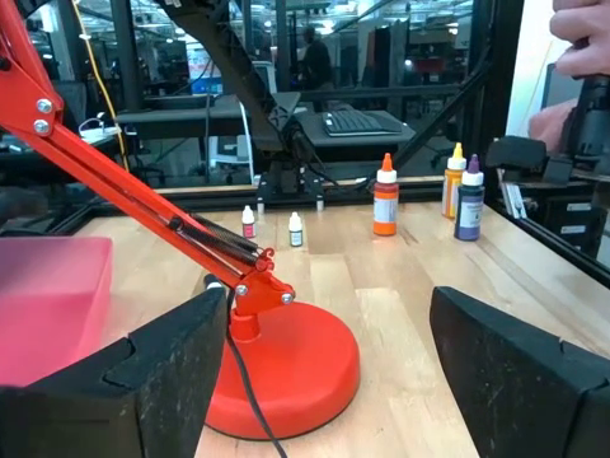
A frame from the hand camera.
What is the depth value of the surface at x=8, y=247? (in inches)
17.1
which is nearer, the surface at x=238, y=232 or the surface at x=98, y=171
surface at x=98, y=171
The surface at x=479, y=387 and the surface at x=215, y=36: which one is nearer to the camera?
surface at x=479, y=387
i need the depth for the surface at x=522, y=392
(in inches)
2.7
